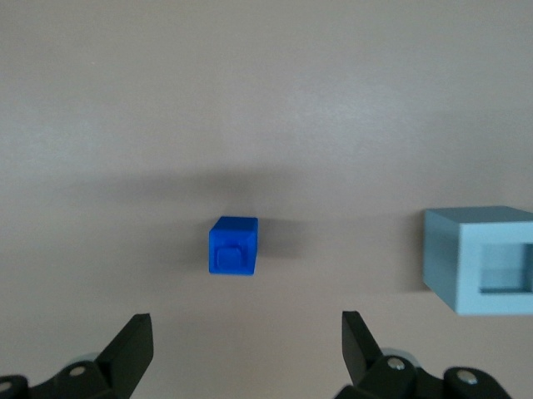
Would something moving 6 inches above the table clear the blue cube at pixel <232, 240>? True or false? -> True.
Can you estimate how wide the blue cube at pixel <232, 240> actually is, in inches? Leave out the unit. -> 1.8
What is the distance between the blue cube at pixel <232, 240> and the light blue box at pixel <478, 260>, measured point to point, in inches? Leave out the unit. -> 9.2
